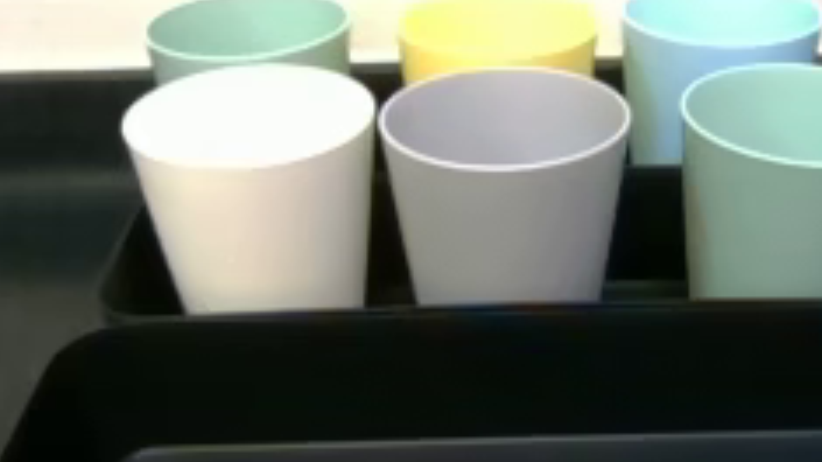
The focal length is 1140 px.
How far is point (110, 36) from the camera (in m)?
0.493
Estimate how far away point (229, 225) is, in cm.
33.1
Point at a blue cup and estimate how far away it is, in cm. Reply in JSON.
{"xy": [736, 12], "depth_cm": 46.0}
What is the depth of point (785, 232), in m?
0.326
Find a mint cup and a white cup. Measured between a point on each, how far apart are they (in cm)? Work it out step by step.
Mint cup: pixel (767, 229), depth ≈ 32.8 cm
White cup: pixel (264, 113), depth ≈ 36.9 cm
Difference in the image plane ≈ 16.0 cm
Depth difference = 36.9 − 32.8 = 4.1 cm
Total distance = √(difference in the image plane² + depth difference²) = √(16.0² + 4.1²) = 16.5 cm
